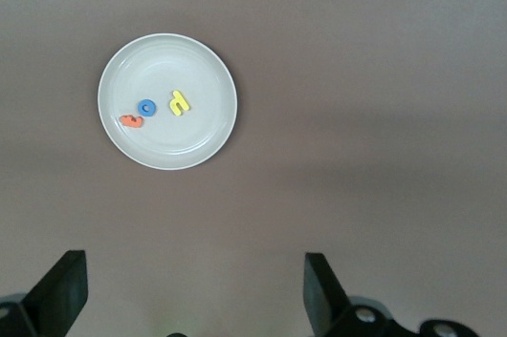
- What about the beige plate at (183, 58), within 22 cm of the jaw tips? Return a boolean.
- False
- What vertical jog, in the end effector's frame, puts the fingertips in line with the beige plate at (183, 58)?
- 11.3 cm up
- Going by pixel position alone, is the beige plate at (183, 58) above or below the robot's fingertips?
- Above
